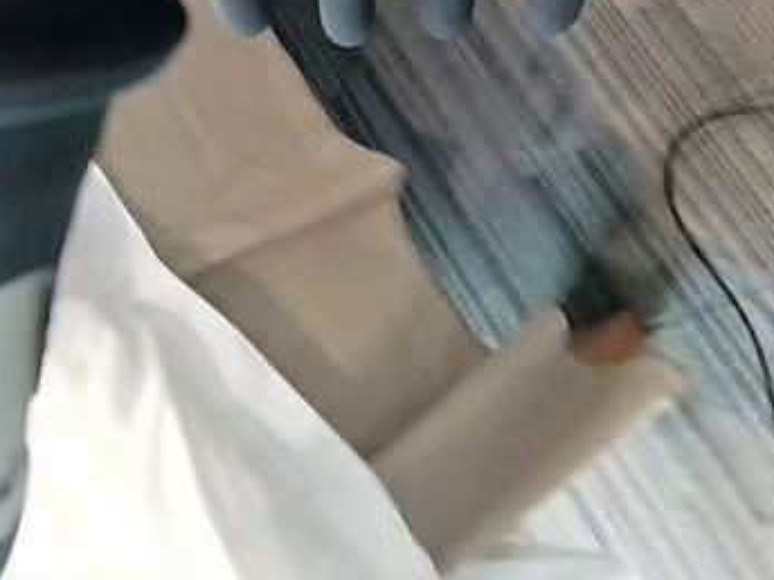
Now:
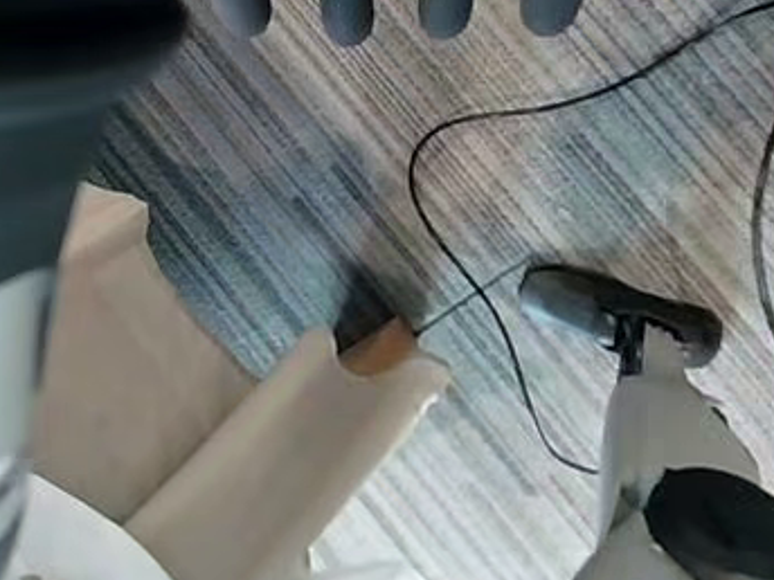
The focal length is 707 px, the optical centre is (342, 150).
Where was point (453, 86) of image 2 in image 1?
[732, 73]
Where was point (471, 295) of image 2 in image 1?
[721, 303]
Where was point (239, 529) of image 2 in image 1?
[462, 488]
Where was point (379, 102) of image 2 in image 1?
[640, 86]
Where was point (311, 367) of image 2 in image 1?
[540, 348]
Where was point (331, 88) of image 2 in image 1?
[587, 65]
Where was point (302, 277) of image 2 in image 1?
[529, 257]
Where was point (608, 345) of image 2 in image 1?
out of view
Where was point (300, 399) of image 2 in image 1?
[528, 376]
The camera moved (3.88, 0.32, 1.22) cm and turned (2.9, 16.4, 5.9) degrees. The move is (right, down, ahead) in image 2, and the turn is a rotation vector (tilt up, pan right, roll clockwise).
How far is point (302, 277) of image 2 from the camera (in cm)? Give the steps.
In image 1: (529, 257)
Lens distortion: small
Without the rotation = (529, 257) rotated by (-2.9, -16.4, -5.9) degrees = (335, 281)
Disparity in x = 335 - 302 = 33 px
Pixels from centre = 335 - 342 = -7 px
Depth = (focal length * move right - pixels from centre * move ahead) / disparity = (707 * 3.88 - (-7) * 1.22) / 33 = (2743.16 - (-8.54)) / 33 = 2751.7 / 33 = 83.4 cm
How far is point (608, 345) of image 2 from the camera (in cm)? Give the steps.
In image 1: out of view, so can't triangulate
Depth by eye: about 66.8 cm
